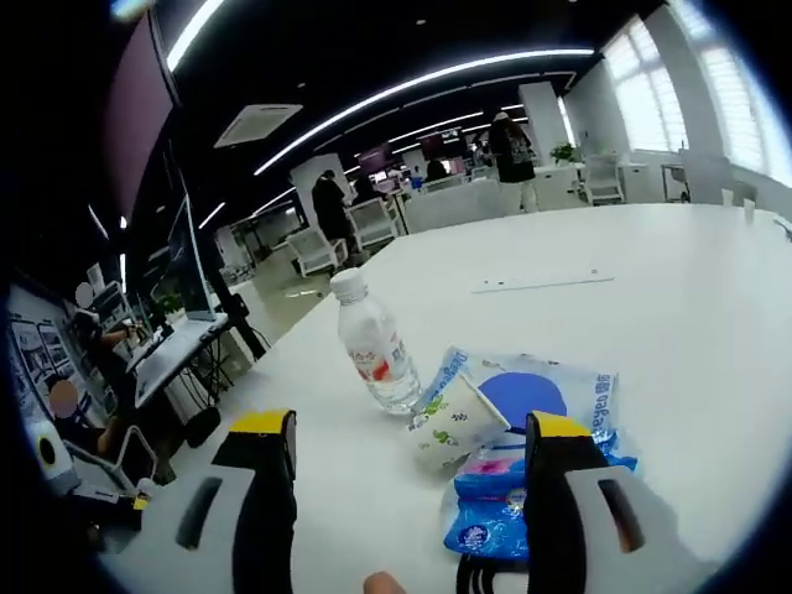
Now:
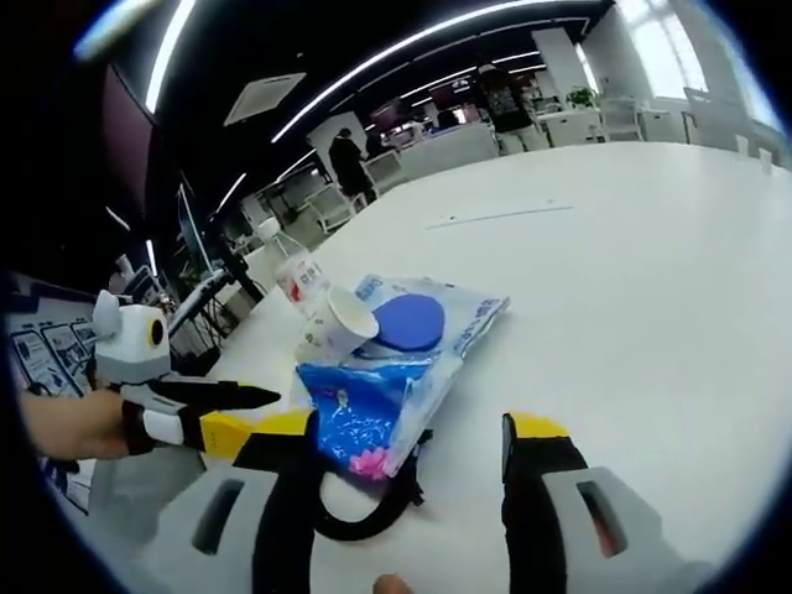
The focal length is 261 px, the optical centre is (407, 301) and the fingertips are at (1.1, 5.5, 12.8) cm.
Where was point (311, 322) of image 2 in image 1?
[440, 416]
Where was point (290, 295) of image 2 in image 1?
[371, 372]
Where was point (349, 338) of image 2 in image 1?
[497, 432]
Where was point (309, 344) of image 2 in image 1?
[442, 444]
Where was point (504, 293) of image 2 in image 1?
[612, 370]
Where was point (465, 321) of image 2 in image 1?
[588, 398]
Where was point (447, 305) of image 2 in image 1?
[560, 383]
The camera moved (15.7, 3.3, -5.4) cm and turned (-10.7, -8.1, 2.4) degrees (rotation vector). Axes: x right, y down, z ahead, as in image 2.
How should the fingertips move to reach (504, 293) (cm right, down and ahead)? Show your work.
Match in image 1: (612, 370)
Lens distortion: too large to triangulate
Depth ≈ 26.9 cm
Right of the camera ≈ 10.4 cm
Down from the camera ≈ -0.8 cm
Offset = (right, down, depth) − fingertips = (10.4, -0.8, 26.9) − (1.1, 5.5, 12.8) = (9.3, -6.3, 14.1) cm
Is that point where the fingertips would close? no
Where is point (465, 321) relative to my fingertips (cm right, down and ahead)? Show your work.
Match in image 1: (588, 398)
Lens distortion: too large to triangulate
Depth ≈ 24.4 cm
Right of the camera = (x − centre x) × depth / focal length = (465 − 407) × 24.4 / 261 = 5.4 cm
Down from the camera = (y − centre y) × depth / focal length = (321 − 301) × 24.4 / 261 = 1.9 cm
Offset = (right, down, depth) − fingertips = (5.4, 1.9, 24.4) − (1.1, 5.5, 12.8) = (4.3, -3.6, 11.6) cm
Is that point where the fingertips would close? no
